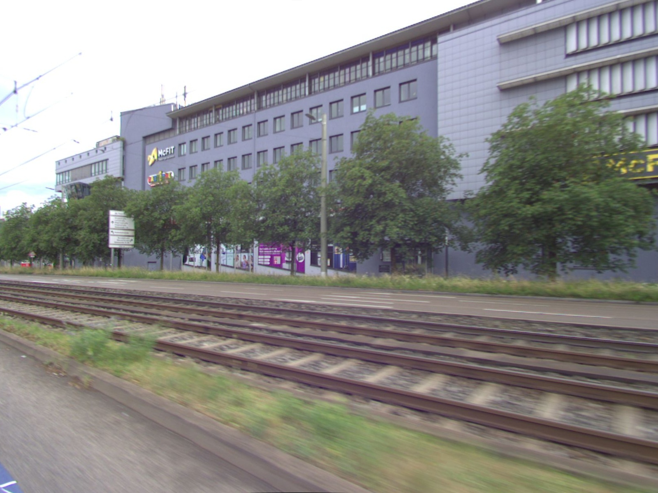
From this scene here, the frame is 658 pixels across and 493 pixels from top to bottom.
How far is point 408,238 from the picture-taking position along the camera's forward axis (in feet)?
80.6

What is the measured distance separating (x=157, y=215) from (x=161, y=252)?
4462 millimetres

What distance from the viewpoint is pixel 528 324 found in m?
8.71

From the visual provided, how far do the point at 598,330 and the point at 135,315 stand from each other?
10.8 meters

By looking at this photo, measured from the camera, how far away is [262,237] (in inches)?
1328

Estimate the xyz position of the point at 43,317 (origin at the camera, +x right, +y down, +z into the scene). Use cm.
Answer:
(-804, 195, 1103)

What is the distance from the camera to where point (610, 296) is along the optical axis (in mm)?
16513

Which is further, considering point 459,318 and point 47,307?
point 47,307

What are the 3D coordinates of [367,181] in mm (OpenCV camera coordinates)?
(2284, -3873, 25295)

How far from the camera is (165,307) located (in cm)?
1193

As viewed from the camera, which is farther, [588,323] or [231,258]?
[231,258]

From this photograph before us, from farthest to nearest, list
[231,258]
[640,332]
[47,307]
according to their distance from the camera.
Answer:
1. [231,258]
2. [47,307]
3. [640,332]

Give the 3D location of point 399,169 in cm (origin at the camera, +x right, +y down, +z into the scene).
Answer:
(401, -433, 2404)

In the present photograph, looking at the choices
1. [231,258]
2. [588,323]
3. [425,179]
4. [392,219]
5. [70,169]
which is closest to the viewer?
[588,323]

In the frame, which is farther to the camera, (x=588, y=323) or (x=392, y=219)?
(x=392, y=219)

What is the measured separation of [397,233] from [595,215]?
8.59 m

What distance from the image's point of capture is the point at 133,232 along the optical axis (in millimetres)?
41325

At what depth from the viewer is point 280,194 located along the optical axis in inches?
1118

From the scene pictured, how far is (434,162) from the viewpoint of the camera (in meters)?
24.0

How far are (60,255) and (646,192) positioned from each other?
182 ft

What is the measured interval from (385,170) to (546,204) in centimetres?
935

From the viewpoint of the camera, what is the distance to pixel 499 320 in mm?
9040

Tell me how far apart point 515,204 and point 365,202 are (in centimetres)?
804
